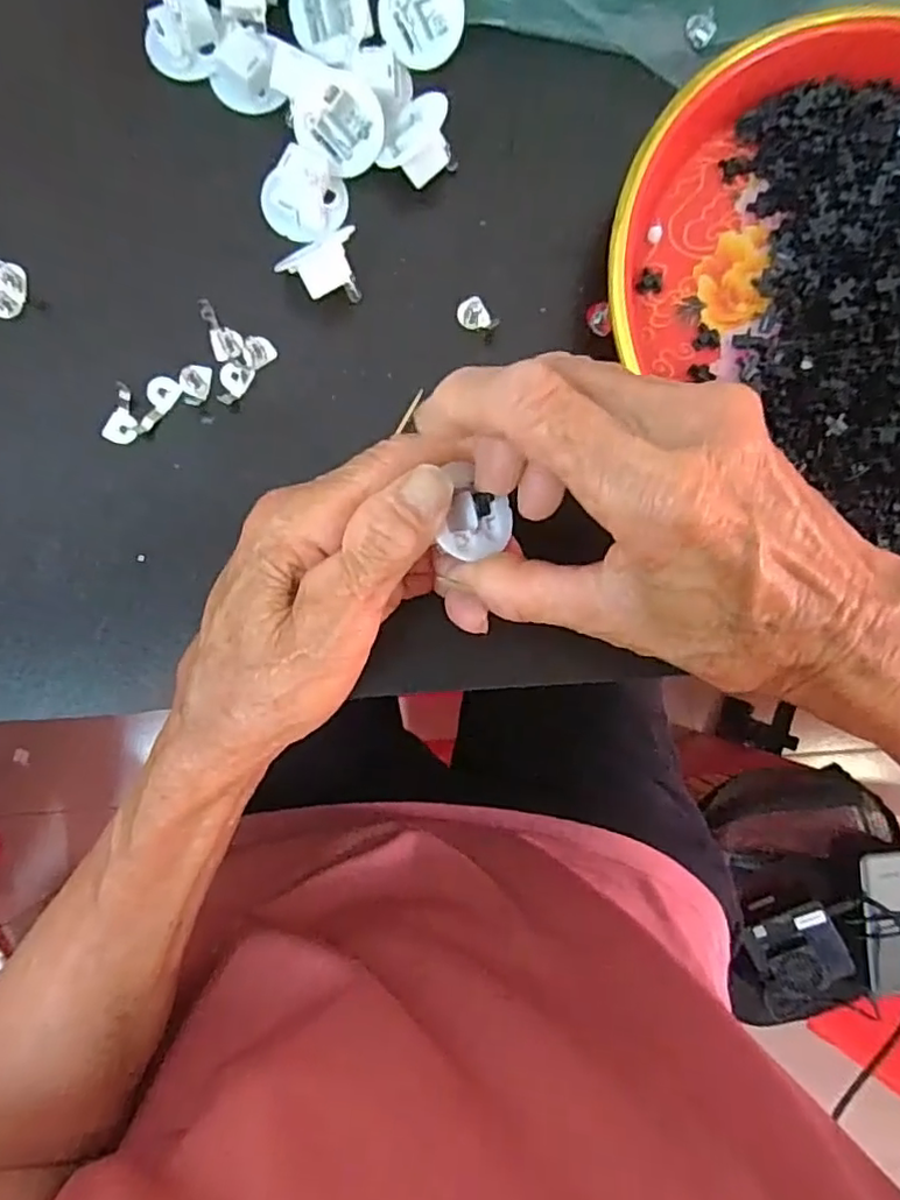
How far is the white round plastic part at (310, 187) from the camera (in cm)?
26.4
